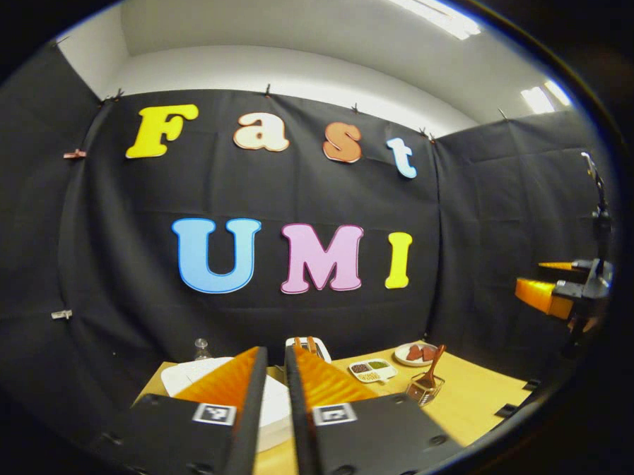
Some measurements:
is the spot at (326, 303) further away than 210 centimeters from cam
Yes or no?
no
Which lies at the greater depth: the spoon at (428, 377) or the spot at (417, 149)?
The spot at (417, 149), I'd say.
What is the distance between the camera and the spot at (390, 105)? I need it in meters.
The depth is 1.135 meters.
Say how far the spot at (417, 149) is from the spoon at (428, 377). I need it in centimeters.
About 127.5 centimeters apart.
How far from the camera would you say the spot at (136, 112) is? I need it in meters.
About 0.617 meters.
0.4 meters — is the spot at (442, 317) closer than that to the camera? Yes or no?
no
